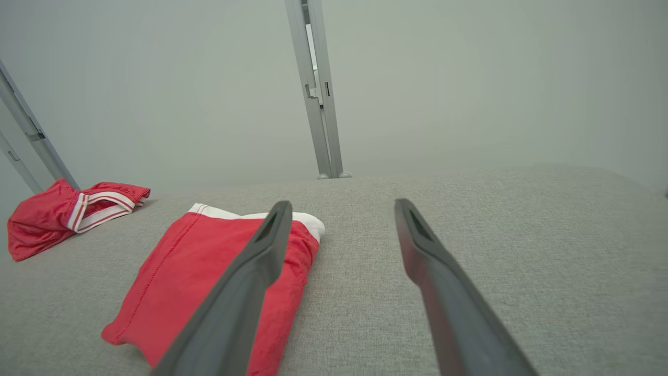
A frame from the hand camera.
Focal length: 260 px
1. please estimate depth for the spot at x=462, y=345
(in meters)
0.055 meters
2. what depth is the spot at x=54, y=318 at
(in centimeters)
26.0 centimeters
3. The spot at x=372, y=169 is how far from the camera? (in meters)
0.766 meters
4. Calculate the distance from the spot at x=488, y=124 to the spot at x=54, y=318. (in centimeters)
86.5 centimeters
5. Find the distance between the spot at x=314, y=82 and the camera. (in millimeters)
672 millimeters
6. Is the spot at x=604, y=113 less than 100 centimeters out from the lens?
yes
